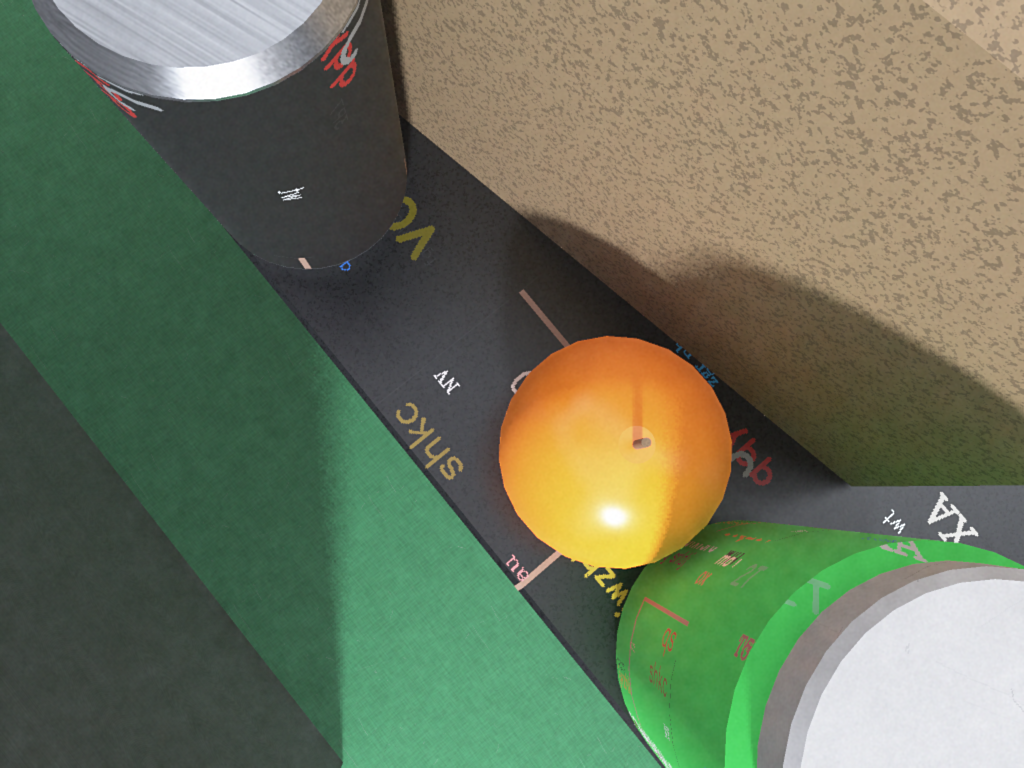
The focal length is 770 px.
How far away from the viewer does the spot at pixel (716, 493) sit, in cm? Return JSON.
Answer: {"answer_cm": 21.0}
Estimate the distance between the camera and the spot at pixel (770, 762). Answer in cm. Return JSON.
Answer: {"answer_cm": 13.4}
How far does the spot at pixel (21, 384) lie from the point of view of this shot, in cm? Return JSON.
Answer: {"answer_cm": 94.4}
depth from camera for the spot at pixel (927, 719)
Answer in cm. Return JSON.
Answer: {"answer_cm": 13.0}
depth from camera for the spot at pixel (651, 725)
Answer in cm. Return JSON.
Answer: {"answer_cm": 20.6}
